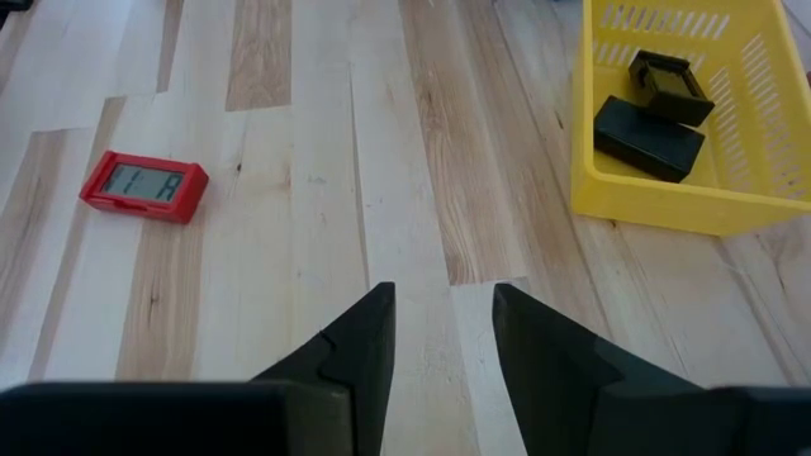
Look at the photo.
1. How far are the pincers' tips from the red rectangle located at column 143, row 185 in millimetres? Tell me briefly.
I'd put it at 224 millimetres.
